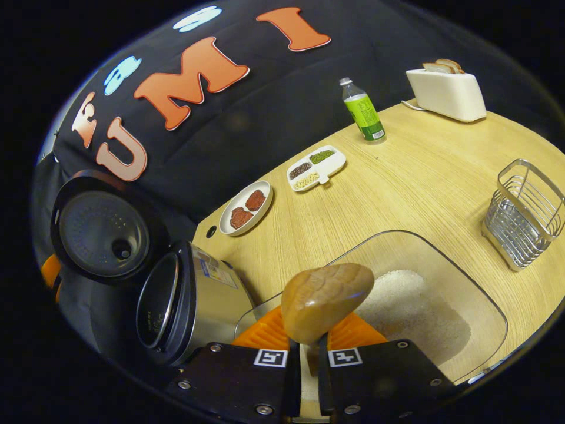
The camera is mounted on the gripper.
ok so the surface at (213, 231) and the surface at (356, 244), which one is further away from the camera in this shot Answer: surface at (213, 231)
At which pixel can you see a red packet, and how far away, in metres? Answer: Not found.
Give the pixel coordinates of a cooker. Answer: (187, 307)
What's the distance from my viewpoint to the surface at (203, 304), in metres? Round it. Number only. Answer: 0.18
Find the wooden table. Give the pixel, then the depth in metres. Answer: (411, 176), 0.29 meters
